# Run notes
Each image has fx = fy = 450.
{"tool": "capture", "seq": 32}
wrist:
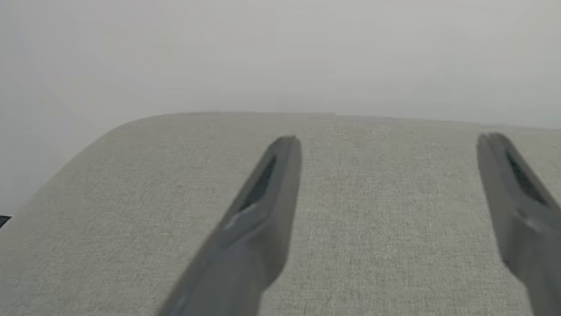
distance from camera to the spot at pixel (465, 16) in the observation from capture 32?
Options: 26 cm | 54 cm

54 cm

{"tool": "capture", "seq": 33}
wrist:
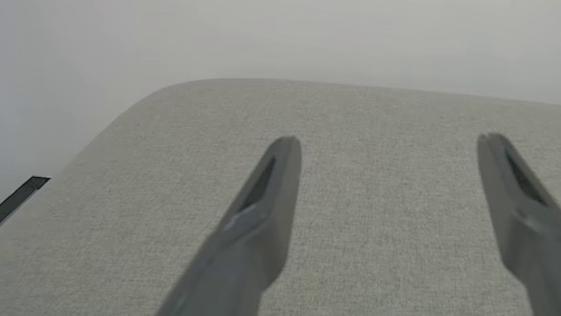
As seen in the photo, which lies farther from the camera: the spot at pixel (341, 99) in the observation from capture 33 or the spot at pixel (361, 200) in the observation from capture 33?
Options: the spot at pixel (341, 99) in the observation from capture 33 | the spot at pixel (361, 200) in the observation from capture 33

the spot at pixel (341, 99) in the observation from capture 33

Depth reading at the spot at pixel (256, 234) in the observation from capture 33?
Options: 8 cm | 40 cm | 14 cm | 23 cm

8 cm

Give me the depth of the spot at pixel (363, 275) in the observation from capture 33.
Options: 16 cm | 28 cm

28 cm

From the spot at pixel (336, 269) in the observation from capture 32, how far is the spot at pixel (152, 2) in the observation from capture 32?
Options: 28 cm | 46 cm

46 cm

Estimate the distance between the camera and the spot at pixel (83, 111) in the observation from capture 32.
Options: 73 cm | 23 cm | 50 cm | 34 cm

73 cm

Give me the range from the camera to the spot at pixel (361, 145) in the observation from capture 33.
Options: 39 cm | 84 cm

39 cm

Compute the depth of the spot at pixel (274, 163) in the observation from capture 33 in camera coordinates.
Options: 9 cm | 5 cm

9 cm

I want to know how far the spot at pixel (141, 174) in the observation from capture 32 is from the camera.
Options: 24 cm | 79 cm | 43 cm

43 cm

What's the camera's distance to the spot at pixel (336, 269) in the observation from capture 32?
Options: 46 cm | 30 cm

30 cm

